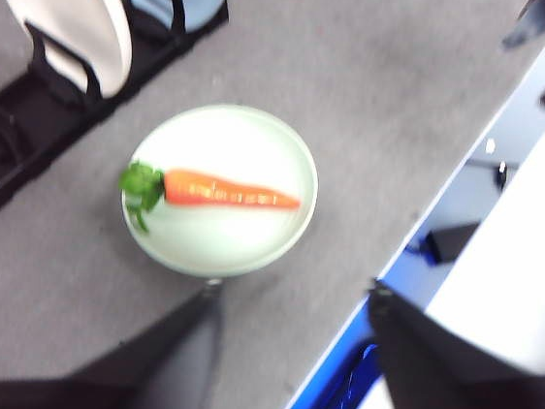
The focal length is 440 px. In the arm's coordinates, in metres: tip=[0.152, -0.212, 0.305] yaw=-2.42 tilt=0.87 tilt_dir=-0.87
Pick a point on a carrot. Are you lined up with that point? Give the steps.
Carrot: pixel (184, 187)
Going straight down, the gripper lands at: (290, 399)
Error right in the image ≈ -0.110 m
Error up in the image ≈ 0.199 m
Image right, in the arm's axes = (cos(yaw), sin(yaw)) = (cos(-2.42), sin(-2.42)) = (-0.751, -0.661)
Image up, in the arm's axes = (-sin(yaw), cos(yaw)) = (0.661, -0.751)
Move = error right × image right + error up × image up = -0.110 × (-0.751, -0.661) + 0.199 × (0.661, -0.751) = (0.214, -0.077) m
New position = tip + move = (0.152, -0.212) + (0.214, -0.077) = (0.366, -0.289) m
Distance to move = √(0.214² + (-0.077)²) = 0.227 m
Lined up (within 0.02 m)? 0.227 ≥ 0.02, so no
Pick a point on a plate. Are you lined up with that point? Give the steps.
Plate: pixel (238, 143)
Going straight down, the gripper lands at: (290, 399)
Error right in the image ≈ -0.060 m
Error up in the image ≈ 0.268 m
Image right, in the arm's axes = (cos(yaw), sin(yaw)) = (cos(-2.42), sin(-2.42)) = (-0.751, -0.661)
Image up, in the arm's axes = (-sin(yaw), cos(yaw)) = (0.661, -0.751)
Move = error right × image right + error up × image up = -0.060 × (-0.751, -0.661) + 0.268 × (0.661, -0.751) = (0.222, -0.162) m
New position = tip + move = (0.152, -0.212) + (0.222, -0.162) = (0.374, -0.374) m
Distance to move = √(0.222² + (-0.162)²) = 0.275 m
Lined up (within 0.02 m)? 0.275 ≥ 0.02, so no
